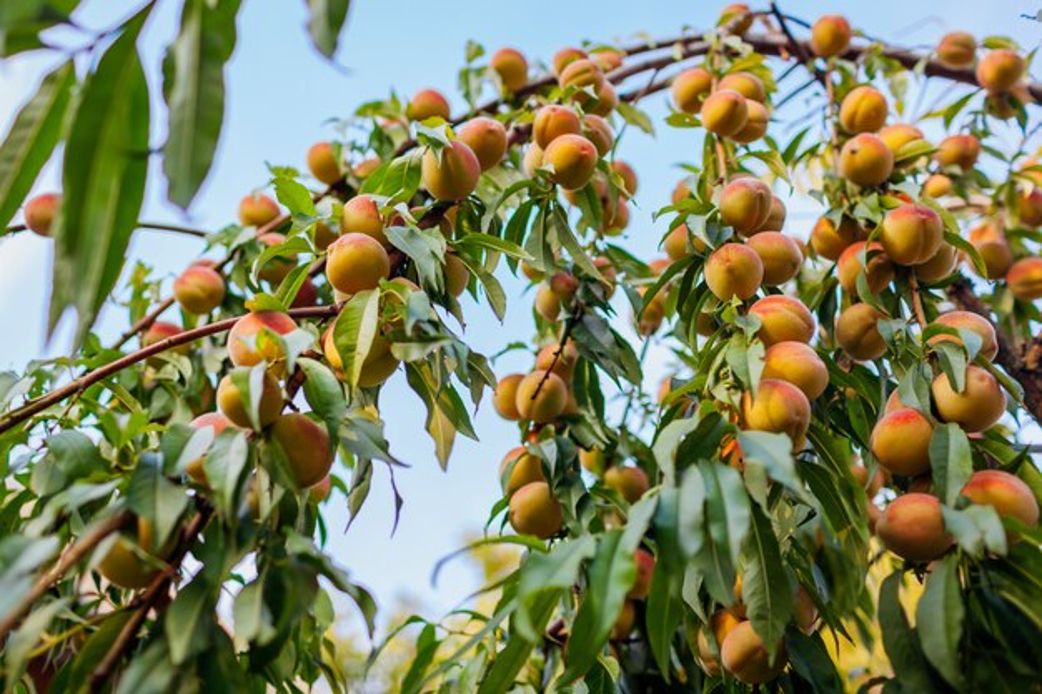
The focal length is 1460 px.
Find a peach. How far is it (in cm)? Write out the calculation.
Position in the image: (969, 400)
Endpoints: (934, 396), (1004, 403)
Span in the image = √((1004 - 934)² + (403 - 396)²) = 70 px
True span ≈ 5.7 cm
Distance from the camera = focal length × true span / span in the image = 1460 × 5.7 / 70 = 118.9 cm
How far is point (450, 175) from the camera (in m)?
1.337
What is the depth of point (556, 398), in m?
1.516
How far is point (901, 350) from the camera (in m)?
1.277
